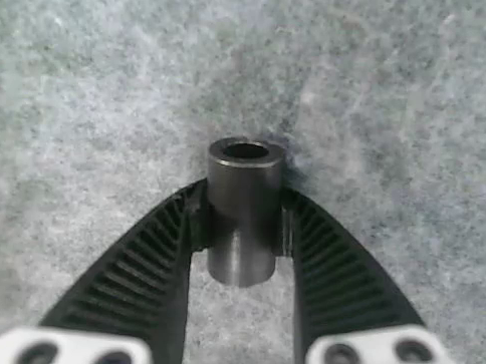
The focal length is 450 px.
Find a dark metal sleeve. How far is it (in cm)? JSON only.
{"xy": [246, 166], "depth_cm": 10.4}
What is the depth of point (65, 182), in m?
0.128
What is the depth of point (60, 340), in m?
0.072
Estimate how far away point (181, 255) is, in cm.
9.9
